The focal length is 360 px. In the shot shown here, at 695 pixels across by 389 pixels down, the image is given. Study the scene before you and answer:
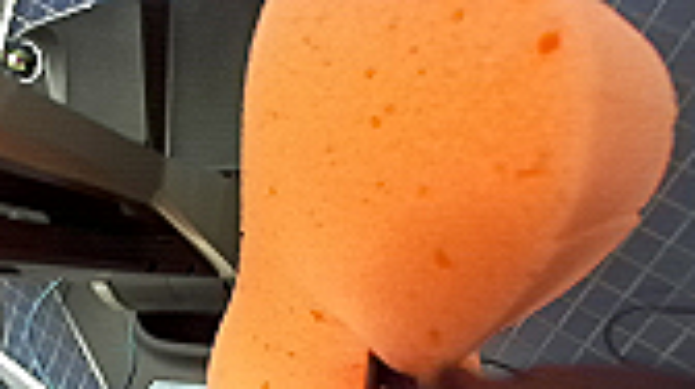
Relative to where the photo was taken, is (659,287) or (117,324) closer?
(117,324)

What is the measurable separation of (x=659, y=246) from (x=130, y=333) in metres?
0.775

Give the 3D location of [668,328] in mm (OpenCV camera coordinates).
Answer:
(534, 212, 578)

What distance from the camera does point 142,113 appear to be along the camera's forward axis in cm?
43.5

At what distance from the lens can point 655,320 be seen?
58.1 centimetres

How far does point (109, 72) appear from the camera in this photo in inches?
17.71

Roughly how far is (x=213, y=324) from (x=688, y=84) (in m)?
0.725

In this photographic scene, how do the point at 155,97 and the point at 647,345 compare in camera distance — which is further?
the point at 647,345

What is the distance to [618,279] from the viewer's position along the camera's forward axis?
586 millimetres

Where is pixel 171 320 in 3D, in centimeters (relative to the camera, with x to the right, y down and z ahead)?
(-19.2, 14.3, 41.8)

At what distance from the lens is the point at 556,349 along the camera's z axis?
0.625 metres

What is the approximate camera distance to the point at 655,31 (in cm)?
51.8

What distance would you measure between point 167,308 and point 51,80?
1.177 ft

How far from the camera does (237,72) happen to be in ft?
1.436

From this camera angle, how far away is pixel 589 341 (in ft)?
2.002

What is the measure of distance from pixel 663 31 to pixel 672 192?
0.238 meters

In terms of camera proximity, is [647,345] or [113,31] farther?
[647,345]
